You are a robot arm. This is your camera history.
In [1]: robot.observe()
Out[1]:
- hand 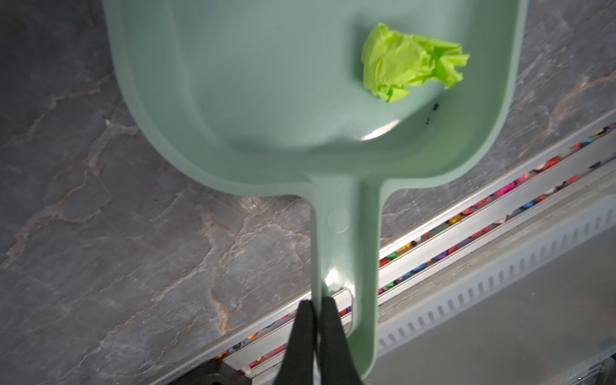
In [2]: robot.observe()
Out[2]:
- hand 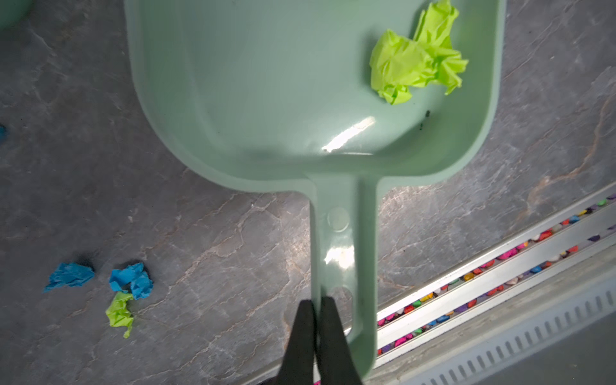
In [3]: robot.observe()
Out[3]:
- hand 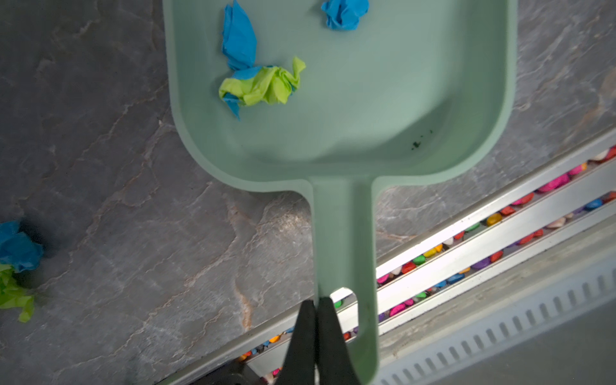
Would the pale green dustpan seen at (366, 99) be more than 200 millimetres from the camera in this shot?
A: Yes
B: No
B: No
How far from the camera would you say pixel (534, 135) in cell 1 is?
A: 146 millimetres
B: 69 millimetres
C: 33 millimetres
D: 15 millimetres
A: 146 millimetres
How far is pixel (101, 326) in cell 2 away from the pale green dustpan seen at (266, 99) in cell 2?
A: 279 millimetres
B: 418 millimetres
A: 279 millimetres
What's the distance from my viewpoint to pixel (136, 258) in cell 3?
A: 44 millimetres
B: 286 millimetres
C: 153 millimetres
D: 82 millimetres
C: 153 millimetres
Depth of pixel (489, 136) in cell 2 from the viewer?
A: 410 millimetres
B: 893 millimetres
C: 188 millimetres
C: 188 millimetres
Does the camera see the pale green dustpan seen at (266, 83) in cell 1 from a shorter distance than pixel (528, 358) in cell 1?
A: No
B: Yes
B: Yes
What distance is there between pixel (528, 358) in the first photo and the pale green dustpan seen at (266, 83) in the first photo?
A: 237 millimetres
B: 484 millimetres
B: 484 millimetres
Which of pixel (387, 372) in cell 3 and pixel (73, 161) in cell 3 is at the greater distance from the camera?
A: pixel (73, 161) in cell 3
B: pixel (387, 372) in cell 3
B: pixel (387, 372) in cell 3
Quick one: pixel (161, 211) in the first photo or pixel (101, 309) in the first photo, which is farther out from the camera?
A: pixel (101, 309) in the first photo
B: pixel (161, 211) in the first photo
A: pixel (101, 309) in the first photo
